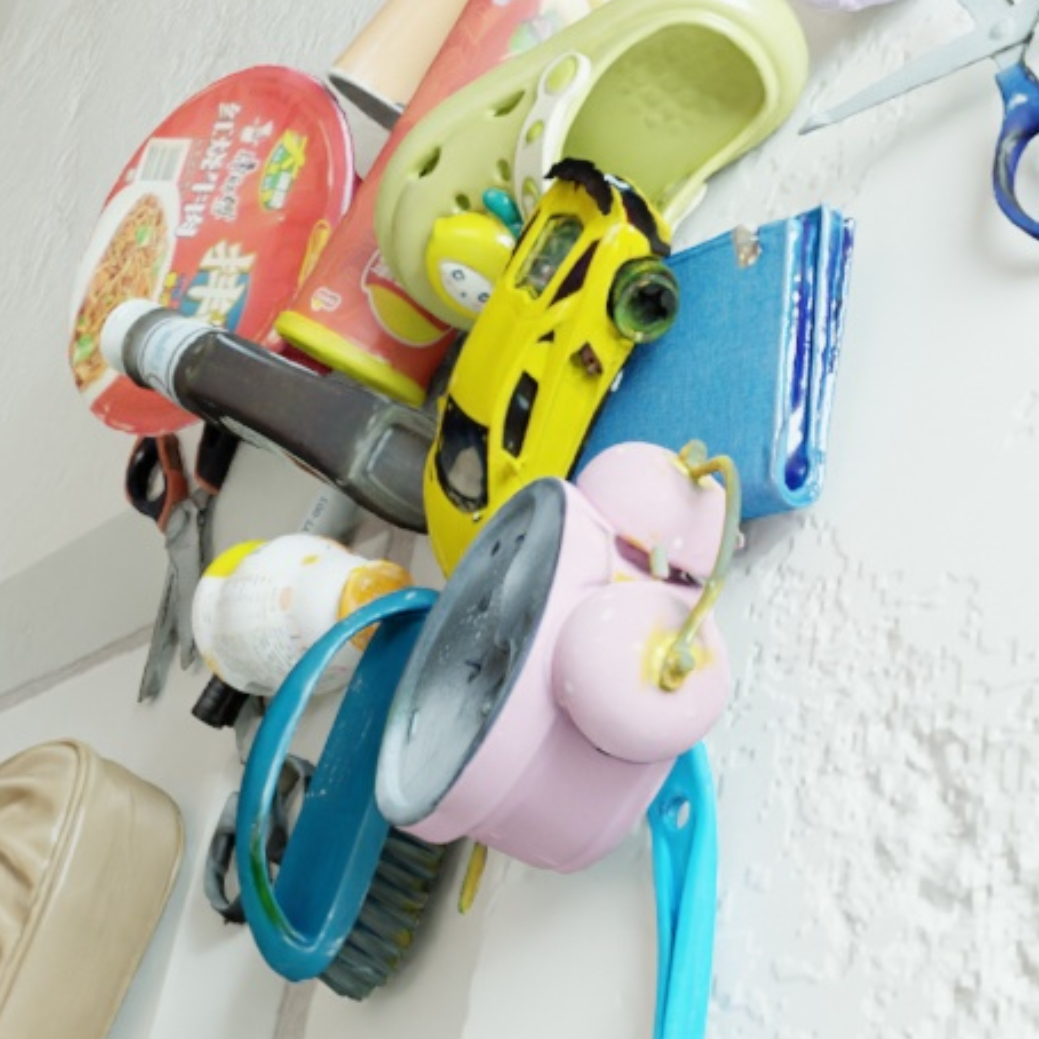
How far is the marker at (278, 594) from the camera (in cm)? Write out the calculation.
Opposite edges: (323, 487), (323, 697)
Actual size across the line of sight ≈ 8.8 cm
Size in the image = 697 − 487 = 210 px
Focal length ≈ 2100 px
Distance = focal length × actual size / size in the image = 2100 × 8.8 / 210 = 88.0 cm
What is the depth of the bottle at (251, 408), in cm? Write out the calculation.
Opposite edges: (106, 318), (423, 476)
Actual size across the line of sight ≈ 14.8 cm
Size in the image = √((423 − 106)² + (476 − 318)²) = 354 px
Distance = focal length × actual size / size in the image = 2100 × 14.8 / 354 = 87.8 cm
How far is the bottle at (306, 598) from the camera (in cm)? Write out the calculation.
Opposite edges: (226, 685), (383, 560)
Actual size across the line of sight ≈ 7.8 cm
Size in the image = √((383 − 226)² + (685 − 560)²) = 201 px
Distance = focal length × actual size / size in the image = 2100 × 7.8 / 201 = 81.5 cm
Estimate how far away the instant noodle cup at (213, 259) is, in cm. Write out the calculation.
Opposite edges: (301, 70), (101, 422)
Actual size across the line of sight ≈ 19.6 cm
Size in the image = √((301 − 101)² + (422 − 70)²) = 405 px
Distance = focal length × actual size / size in the image = 2100 × 19.6 / 405 = 101.6 cm
